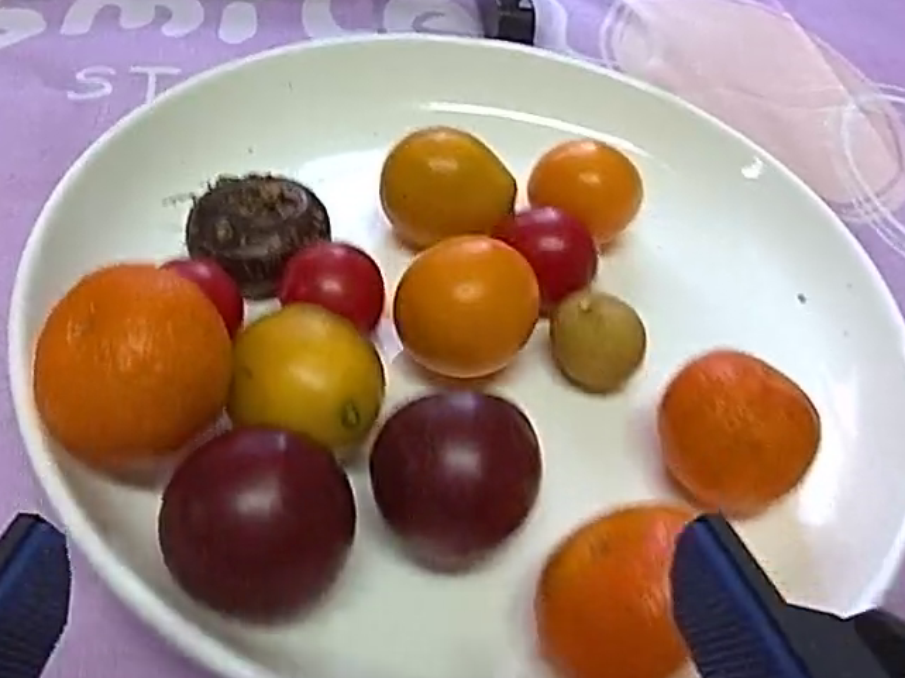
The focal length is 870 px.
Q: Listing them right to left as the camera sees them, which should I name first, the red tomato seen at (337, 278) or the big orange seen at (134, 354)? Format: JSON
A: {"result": "the red tomato"}
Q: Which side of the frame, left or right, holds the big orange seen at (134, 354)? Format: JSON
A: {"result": "left"}
